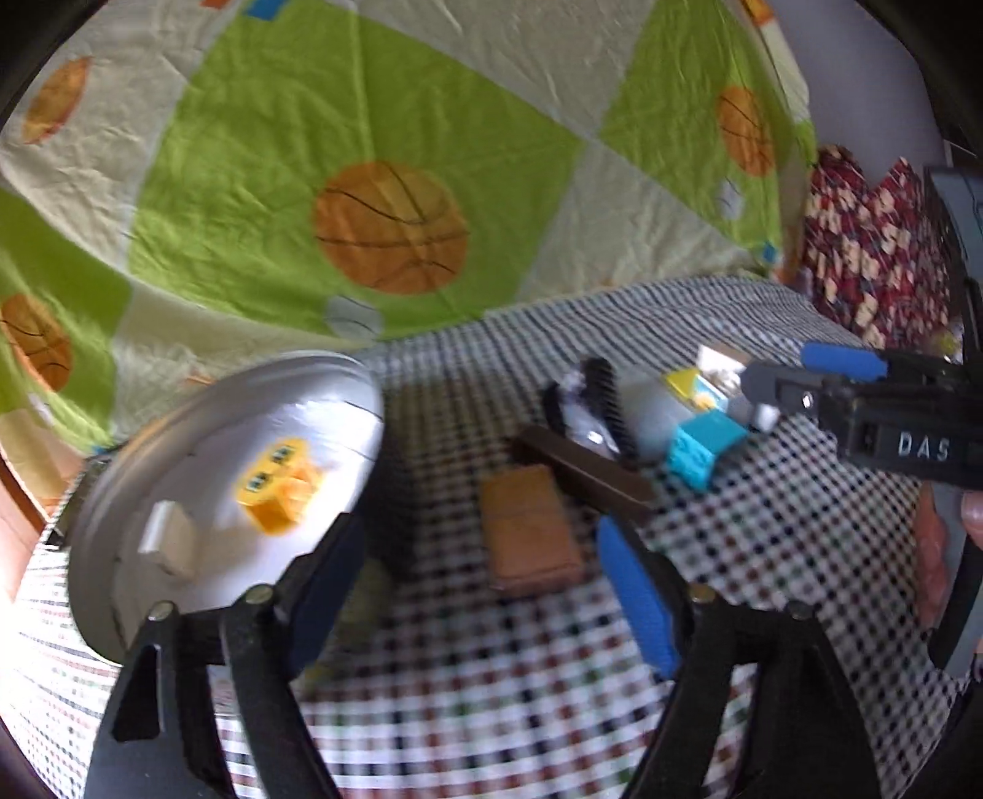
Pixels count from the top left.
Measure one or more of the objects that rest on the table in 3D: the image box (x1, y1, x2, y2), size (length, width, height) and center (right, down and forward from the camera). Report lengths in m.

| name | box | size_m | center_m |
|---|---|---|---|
| dark brown bar | [512, 425, 656, 524] | [0.090, 0.020, 0.024] | [0.051, 0.045, 0.204] |

